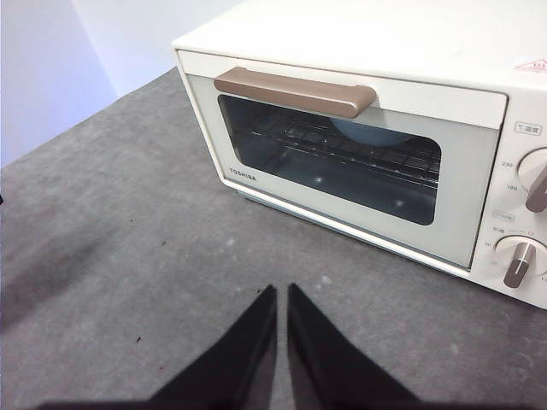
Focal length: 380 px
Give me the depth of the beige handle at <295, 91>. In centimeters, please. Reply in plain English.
From where the picture was taken, the beige handle at <295, 91> is about 28.2 centimeters away.
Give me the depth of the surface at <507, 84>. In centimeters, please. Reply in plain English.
From where the picture was taken, the surface at <507, 84> is about 21.4 centimeters away.
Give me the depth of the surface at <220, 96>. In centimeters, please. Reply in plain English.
From where the picture was taken, the surface at <220, 96> is about 37.7 centimeters away.
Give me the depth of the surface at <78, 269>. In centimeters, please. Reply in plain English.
From where the picture was taken, the surface at <78, 269> is about 45.9 centimeters away.
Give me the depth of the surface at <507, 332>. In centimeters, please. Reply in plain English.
From where the picture was taken, the surface at <507, 332> is about 31.6 centimeters away.
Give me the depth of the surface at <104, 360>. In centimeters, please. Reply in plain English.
From where the picture was taken, the surface at <104, 360> is about 36.2 centimeters away.
